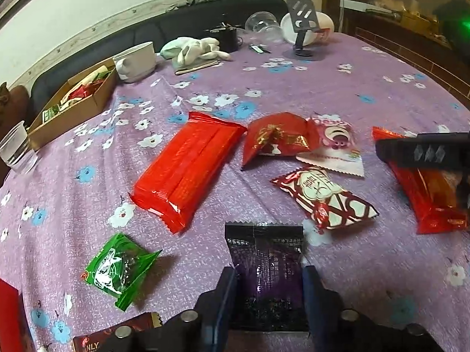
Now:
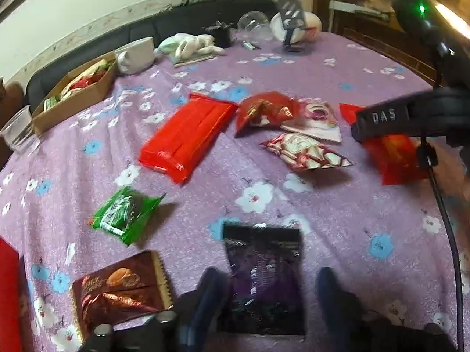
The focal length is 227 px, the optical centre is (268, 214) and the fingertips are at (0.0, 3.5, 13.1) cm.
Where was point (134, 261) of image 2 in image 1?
[133, 323]
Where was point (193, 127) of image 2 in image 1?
[193, 158]
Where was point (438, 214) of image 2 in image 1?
[464, 262]
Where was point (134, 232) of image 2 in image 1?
[130, 296]
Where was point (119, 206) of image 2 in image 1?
[112, 261]
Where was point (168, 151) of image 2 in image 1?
[164, 190]
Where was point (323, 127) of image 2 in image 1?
[344, 158]
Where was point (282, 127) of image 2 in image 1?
[297, 158]
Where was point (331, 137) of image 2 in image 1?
[353, 170]
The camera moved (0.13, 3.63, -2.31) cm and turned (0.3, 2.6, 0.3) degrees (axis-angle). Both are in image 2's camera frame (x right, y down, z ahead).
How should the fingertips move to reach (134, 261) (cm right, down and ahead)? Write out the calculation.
In image 1: (133, 323)
Lens distortion: too large to triangulate
Depth: about 12.0 cm
Right of the camera: about -8.2 cm
Down from the camera: about 2.9 cm
Offset = (right, down, depth) - fingertips = (-8.2, 2.9, 12.0) - (0.0, 3.5, 13.1) = (-8.2, -0.6, -1.1) cm
Is that point where the fingertips would close? no
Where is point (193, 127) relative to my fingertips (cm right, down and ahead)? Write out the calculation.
In image 1: (193, 158)
Lens distortion: too large to triangulate
Depth: about 18.4 cm
Right of the camera: about -6.6 cm
Down from the camera: about -7.7 cm
Offset = (right, down, depth) - fingertips = (-6.6, -7.7, 18.4) - (0.0, 3.5, 13.1) = (-6.6, -11.2, 5.3) cm
Is that point where the fingertips would close? no
